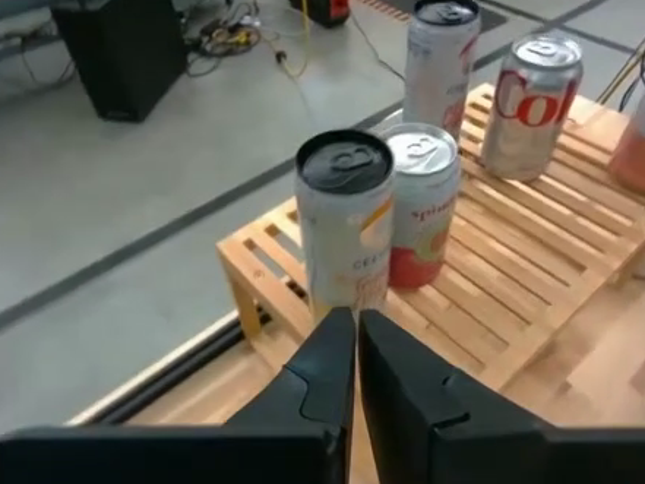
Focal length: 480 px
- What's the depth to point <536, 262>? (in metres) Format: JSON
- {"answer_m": 0.402}
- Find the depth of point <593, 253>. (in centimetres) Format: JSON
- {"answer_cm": 40.8}
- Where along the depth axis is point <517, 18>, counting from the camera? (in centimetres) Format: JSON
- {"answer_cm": 292.9}
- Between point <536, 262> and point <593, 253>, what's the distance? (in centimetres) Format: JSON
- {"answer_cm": 5.3}
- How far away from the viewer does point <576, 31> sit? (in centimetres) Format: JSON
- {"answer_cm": 279.1}
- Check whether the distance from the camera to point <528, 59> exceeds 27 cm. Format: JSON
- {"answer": true}
